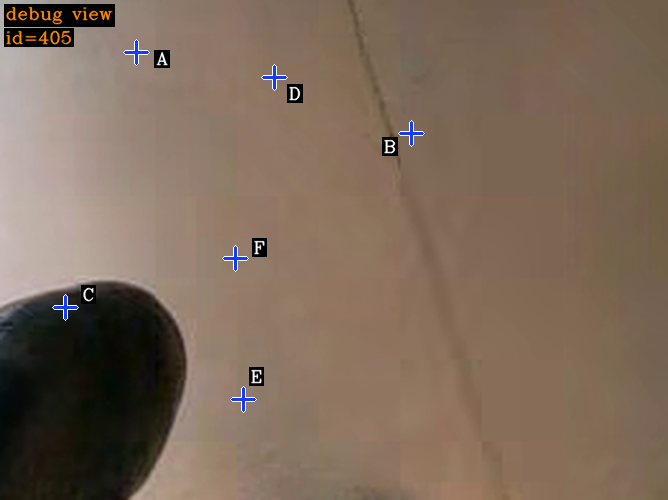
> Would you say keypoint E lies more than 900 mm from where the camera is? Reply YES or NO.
NO
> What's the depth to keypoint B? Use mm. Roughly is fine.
roughly 666 mm
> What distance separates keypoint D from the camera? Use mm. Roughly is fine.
roughly 674 mm
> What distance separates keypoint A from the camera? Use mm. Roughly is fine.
roughly 680 mm
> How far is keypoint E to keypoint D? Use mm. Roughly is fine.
roughly 207 mm
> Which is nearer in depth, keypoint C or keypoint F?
keypoint C
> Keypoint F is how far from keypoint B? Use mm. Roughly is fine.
roughly 139 mm
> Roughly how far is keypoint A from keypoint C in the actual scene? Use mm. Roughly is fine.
roughly 612 mm
